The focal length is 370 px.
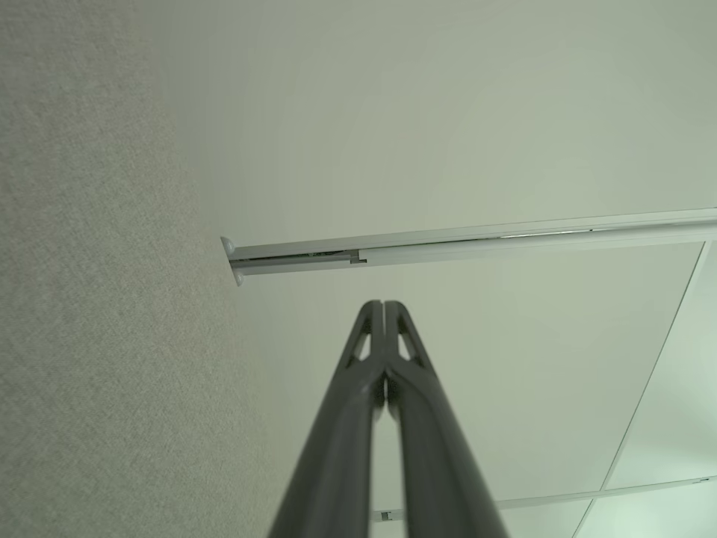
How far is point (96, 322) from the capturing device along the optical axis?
209mm

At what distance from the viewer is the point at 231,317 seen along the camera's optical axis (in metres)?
0.405

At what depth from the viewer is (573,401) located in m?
0.984

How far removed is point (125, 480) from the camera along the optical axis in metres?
0.210

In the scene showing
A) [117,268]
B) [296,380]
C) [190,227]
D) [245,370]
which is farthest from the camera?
[296,380]

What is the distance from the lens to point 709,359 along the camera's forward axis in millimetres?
886

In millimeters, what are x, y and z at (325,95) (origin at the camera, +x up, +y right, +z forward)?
(297, -54, 639)

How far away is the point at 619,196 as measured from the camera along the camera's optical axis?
2.251ft

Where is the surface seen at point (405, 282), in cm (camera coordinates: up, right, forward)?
(-2.9, 10.8, 81.2)

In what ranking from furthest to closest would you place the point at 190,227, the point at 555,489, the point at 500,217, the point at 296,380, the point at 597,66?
the point at 555,489 > the point at 296,380 > the point at 500,217 > the point at 597,66 > the point at 190,227

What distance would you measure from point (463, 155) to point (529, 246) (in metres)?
0.245

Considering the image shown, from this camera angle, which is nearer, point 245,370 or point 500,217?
point 245,370

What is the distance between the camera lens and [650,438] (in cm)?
105.4

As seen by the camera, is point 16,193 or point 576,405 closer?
point 16,193

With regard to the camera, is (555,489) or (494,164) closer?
(494,164)

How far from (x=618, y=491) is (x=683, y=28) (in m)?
1.464

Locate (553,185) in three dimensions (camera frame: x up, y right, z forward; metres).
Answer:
(0.165, 0.386, 0.687)

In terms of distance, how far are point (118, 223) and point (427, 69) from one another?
0.555 metres

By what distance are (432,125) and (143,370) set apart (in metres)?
0.592

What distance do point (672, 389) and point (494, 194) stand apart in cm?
85.3

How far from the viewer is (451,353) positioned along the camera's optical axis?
35.61 inches

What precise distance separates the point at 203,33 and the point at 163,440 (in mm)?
610

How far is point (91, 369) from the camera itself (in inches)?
7.90
